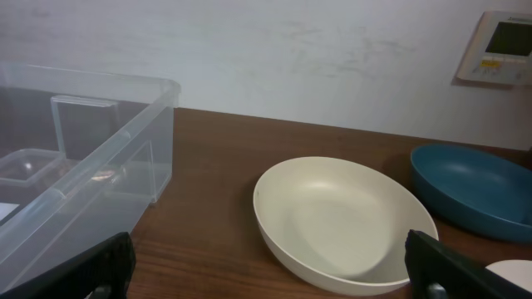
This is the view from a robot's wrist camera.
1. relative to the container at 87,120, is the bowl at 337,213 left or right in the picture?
right
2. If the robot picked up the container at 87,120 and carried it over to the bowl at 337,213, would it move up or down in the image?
down
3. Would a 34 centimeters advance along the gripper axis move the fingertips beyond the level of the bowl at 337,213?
Yep.
